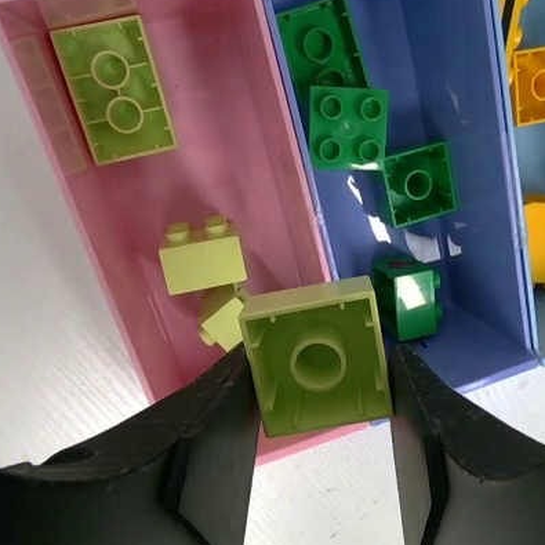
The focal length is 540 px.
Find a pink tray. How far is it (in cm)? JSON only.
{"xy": [235, 167], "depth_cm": 23.7}
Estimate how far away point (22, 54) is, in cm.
15.5
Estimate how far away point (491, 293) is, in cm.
23.7
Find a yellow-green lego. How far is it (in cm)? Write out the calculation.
Pixel: (200, 260)
Edges: (160, 262), (240, 246)
Size in the image = √((240 - 160)² + (262 - 246)²) = 82 px
Actual size ≈ 3.1 cm
Distance from the camera = focal length · actual size / size in the image = 540 · 3.1 / 82 = 20.4 cm
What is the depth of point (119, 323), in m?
0.177
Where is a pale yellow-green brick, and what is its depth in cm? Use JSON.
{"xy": [222, 302], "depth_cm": 22.4}
